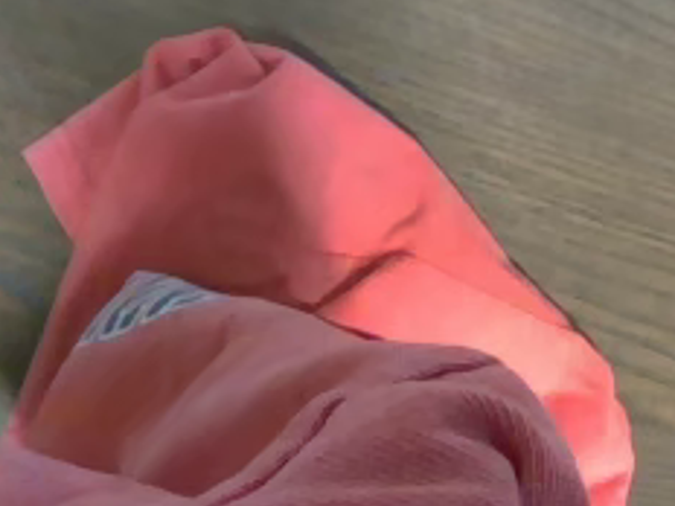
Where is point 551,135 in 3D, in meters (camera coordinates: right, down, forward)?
(0.100, -0.055, 0.434)

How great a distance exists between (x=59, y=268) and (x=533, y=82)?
223mm

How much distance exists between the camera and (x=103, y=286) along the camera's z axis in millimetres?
354

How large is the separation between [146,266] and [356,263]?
0.270ft

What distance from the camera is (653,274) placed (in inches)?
17.02

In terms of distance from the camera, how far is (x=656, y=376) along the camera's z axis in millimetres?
421

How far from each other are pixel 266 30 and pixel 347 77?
3.9 cm

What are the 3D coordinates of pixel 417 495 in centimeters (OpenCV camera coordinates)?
(0.8, 2.3, 8.8)

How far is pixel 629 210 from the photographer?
17.19 inches

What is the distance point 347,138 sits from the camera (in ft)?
1.283

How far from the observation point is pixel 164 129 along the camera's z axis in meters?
0.369

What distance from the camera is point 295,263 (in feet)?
1.248

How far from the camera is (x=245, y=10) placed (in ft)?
1.353

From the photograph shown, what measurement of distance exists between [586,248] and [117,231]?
205 millimetres

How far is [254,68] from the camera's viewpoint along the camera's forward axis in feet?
1.270

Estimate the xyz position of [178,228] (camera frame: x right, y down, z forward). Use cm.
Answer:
(-5.7, -0.9, 36.5)

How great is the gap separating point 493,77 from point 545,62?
29mm
